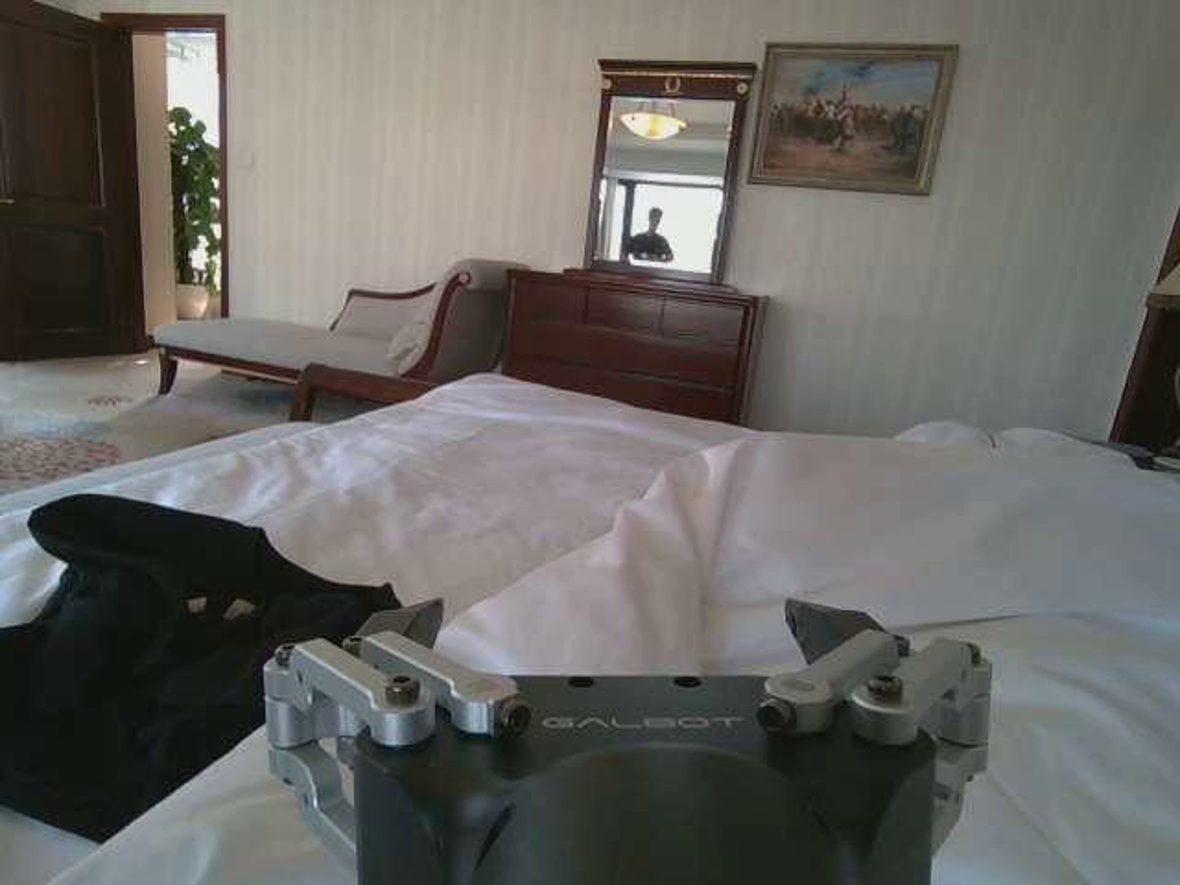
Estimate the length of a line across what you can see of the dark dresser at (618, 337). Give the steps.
True span ≈ 114.4 cm
Opposite edges: (509, 320), (753, 358)
Span in the image = √((753 - 509)² + (358 - 320)²) = 247 px
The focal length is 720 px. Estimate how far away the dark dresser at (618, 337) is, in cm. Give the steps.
Depth = focal length · true span / span in the image = 720 · 114.4 / 247 = 333.5 cm
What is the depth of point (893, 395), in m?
3.379
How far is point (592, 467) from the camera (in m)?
1.195
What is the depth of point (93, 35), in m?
4.226
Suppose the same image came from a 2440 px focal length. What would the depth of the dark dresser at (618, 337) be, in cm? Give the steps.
Depth = focal length · true span / span in the image = 2440 · 114.4 / 247 = 1130.1 cm
